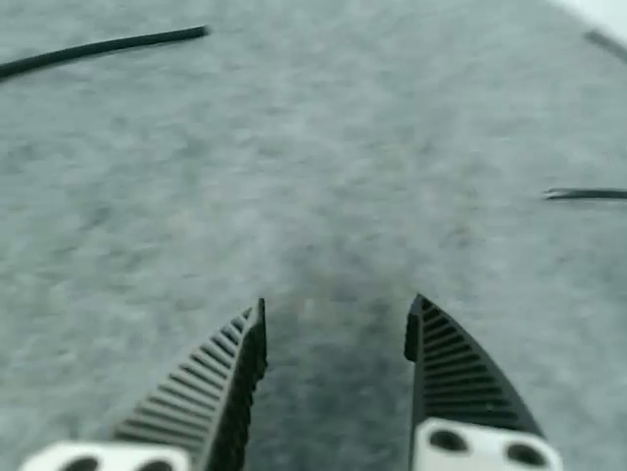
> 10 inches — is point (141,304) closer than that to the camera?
yes
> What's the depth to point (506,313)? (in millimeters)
205 millimeters
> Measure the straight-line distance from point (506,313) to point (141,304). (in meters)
0.159 meters
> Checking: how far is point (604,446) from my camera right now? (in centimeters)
19.1 centimeters
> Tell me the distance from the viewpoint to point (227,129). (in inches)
7.8 inches
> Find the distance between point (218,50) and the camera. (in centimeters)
21.6 centimeters
